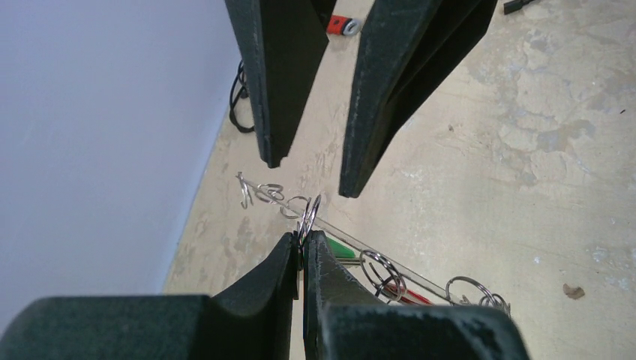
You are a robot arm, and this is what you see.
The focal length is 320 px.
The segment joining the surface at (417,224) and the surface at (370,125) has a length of 0.31 m.
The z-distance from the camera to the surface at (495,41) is 0.41 m.
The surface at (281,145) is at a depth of 0.12 m.
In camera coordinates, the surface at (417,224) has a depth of 0.37 m.
